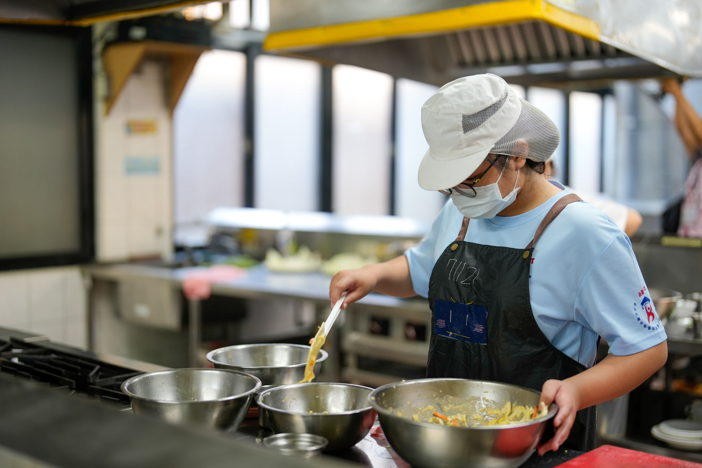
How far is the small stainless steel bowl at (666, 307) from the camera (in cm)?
270.9
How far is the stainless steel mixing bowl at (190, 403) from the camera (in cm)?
147.1
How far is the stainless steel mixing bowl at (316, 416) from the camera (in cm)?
136.3
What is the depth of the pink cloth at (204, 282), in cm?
380.3
